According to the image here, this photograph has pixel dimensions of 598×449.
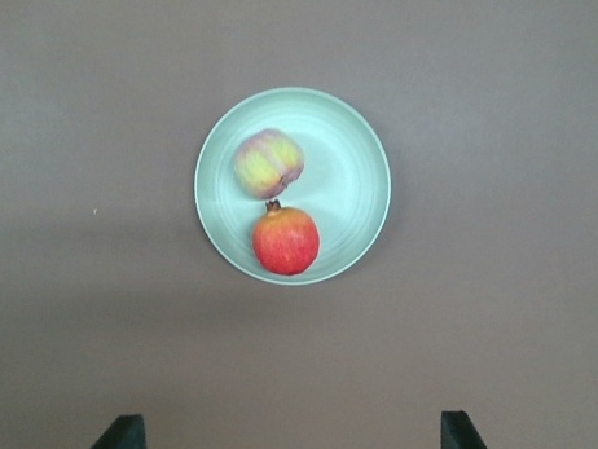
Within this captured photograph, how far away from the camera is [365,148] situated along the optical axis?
0.581 meters

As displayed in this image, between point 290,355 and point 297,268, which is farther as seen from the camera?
point 290,355

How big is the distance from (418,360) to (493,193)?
0.227m

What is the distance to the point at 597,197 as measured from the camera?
0.587 metres

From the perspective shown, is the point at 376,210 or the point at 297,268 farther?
the point at 376,210

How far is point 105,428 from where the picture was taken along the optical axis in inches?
25.33

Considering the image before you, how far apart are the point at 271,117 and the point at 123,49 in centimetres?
18.4

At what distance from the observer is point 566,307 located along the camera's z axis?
1.982 feet

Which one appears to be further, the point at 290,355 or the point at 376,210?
the point at 290,355

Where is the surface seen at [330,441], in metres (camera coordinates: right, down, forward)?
(0.041, 0.282, 0.636)

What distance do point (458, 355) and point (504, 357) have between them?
2.30 inches

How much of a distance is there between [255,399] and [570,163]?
0.484 meters

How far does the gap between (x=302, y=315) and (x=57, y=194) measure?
32.5cm

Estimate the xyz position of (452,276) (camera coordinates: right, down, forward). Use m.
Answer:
(0.189, 0.064, 0.605)

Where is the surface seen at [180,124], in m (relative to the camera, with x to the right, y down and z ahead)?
(-0.137, -0.115, 0.595)

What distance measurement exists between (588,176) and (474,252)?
0.538ft

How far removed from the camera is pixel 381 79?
580 millimetres

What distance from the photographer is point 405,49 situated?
575 mm

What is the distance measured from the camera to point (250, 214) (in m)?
0.601

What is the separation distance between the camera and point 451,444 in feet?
0.434

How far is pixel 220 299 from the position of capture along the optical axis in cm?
61.8
